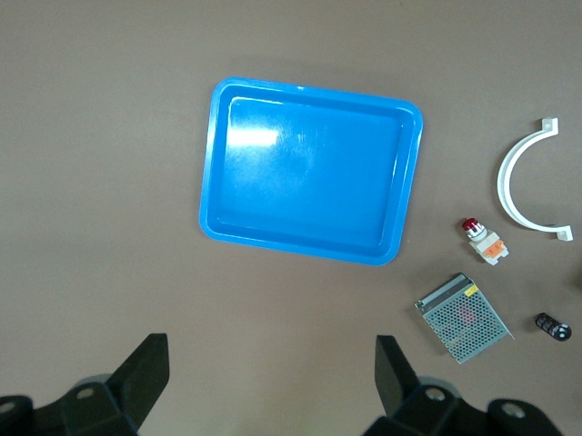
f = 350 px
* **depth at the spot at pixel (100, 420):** 8.7 centimeters
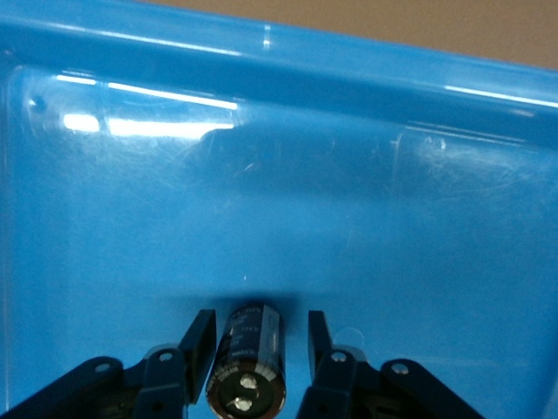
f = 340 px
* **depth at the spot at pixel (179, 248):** 16.0 centimeters
